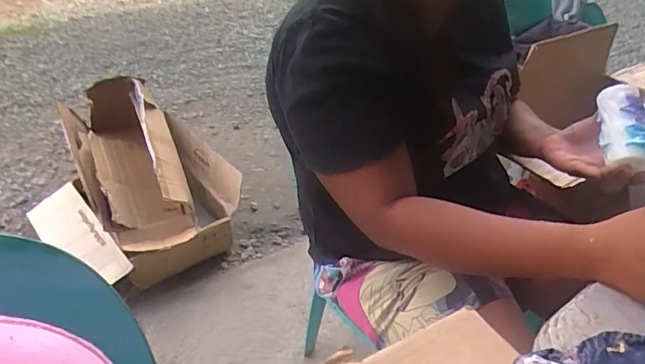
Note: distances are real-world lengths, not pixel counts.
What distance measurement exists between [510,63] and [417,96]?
0.204 metres

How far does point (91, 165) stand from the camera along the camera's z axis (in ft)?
5.113

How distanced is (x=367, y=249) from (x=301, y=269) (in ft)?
2.735

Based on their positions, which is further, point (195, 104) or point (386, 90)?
point (195, 104)

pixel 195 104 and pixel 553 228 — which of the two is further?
pixel 195 104

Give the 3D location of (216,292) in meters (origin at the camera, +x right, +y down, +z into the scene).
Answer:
(-0.322, 0.335, 1.474)

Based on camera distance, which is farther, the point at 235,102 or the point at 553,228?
the point at 235,102

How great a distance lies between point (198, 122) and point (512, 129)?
1973mm

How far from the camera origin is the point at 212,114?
2539 millimetres

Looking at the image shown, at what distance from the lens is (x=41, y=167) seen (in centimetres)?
210.0

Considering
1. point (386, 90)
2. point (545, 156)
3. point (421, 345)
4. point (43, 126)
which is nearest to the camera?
point (421, 345)

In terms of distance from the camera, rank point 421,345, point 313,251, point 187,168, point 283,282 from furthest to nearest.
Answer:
1. point 187,168
2. point 283,282
3. point 313,251
4. point 421,345

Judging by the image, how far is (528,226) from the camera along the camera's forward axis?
1.607 feet

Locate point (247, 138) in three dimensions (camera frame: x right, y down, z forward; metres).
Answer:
(-0.354, -0.204, 2.301)

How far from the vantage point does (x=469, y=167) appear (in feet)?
2.404

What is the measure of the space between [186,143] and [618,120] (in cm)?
150.6

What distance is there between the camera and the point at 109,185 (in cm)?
156.1

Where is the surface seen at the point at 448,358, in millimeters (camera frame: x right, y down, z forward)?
(111, 156, 430)

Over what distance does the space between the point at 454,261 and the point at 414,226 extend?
5.8 centimetres

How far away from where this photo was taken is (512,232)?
1.627ft

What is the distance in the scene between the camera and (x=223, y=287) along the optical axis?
4.885 ft

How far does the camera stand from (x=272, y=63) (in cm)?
73.0

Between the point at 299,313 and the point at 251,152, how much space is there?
97.6 centimetres
